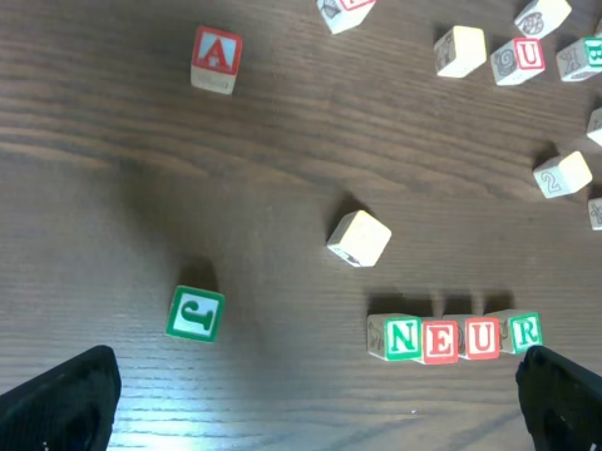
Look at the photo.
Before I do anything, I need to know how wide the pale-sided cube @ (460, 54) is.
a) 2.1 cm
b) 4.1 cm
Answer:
b
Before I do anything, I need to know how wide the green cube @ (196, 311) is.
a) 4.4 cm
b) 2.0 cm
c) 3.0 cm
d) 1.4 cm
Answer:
c
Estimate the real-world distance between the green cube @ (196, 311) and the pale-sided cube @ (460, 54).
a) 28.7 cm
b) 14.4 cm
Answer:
a
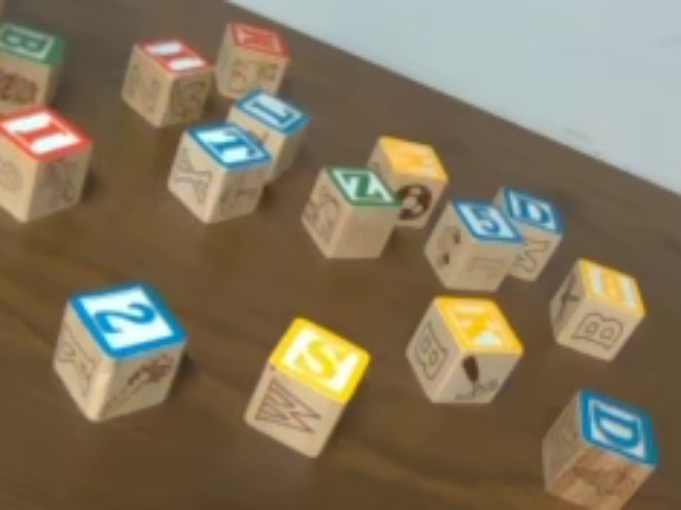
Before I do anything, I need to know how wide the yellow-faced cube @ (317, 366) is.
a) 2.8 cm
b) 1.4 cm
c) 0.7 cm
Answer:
a
